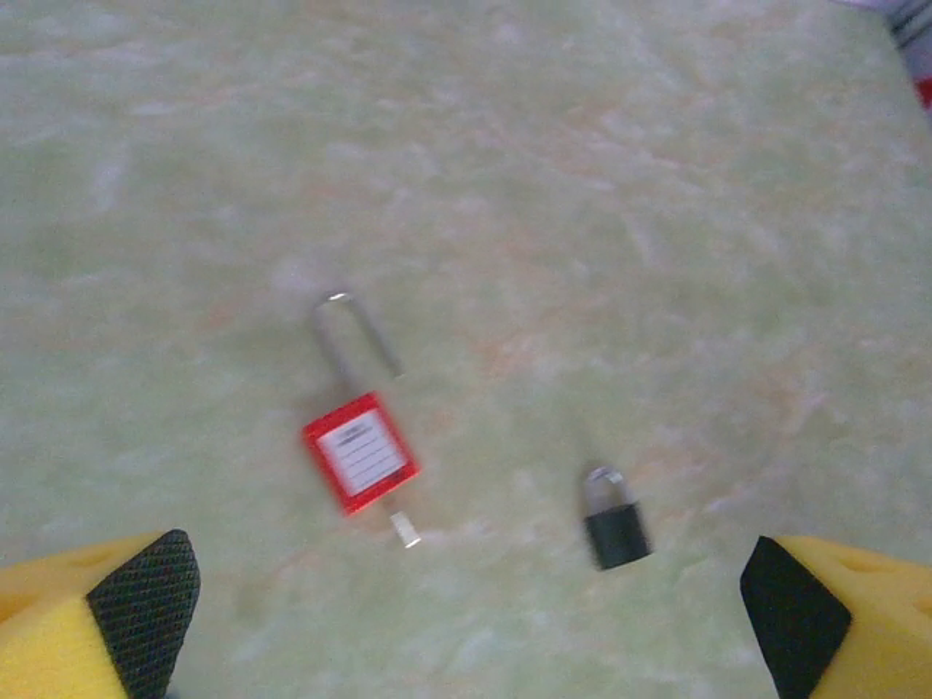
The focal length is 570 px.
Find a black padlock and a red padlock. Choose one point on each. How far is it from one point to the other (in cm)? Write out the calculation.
Black padlock: pixel (619, 542), depth ≈ 29.9 cm
Red padlock: pixel (364, 457), depth ≈ 26.1 cm
Offset across the image ≈ 13.7 cm
Depth offset = 29.9 - 26.1 = 3.8 cm
Total distance = √(offset across the image² + depth offset²) = √(13.7² + 3.8²) = 14.2 cm
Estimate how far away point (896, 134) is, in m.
0.539
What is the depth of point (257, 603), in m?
0.247
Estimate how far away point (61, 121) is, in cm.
28.4
